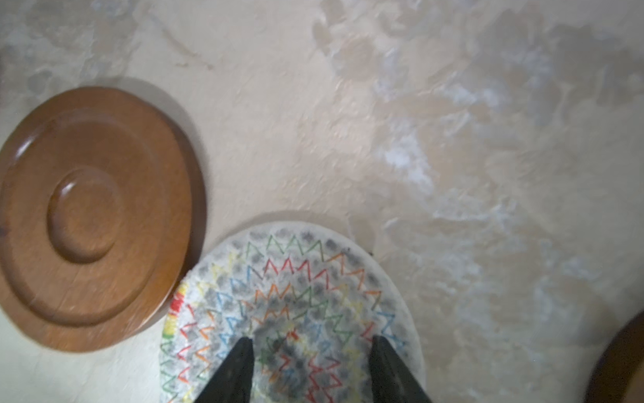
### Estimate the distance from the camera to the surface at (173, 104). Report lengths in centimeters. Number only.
12.4

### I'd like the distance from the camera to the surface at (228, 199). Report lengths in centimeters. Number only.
11.7

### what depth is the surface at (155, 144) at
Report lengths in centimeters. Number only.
11.3

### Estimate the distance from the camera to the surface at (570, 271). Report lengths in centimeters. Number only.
9.9

